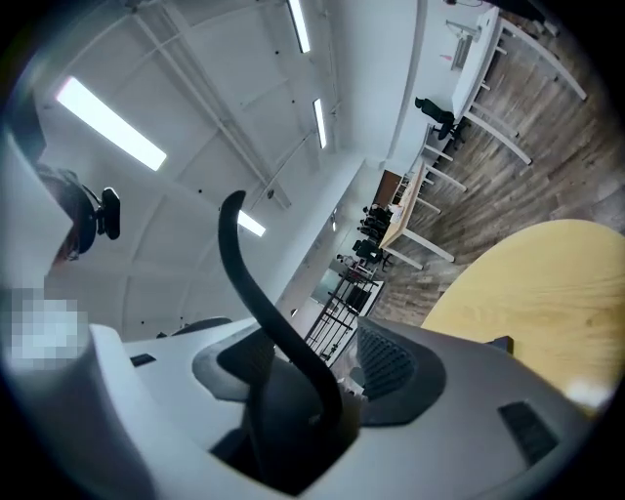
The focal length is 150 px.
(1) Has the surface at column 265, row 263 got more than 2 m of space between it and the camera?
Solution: yes
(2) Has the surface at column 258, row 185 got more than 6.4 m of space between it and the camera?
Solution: no
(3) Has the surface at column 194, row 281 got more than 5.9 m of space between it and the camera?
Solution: no
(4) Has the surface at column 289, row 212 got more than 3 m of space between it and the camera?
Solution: yes
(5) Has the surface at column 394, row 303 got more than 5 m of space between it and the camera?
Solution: no
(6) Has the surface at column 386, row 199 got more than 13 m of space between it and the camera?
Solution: no
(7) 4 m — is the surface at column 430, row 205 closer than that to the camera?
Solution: yes
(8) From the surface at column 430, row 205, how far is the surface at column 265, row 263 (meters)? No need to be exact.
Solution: ~4.4 m
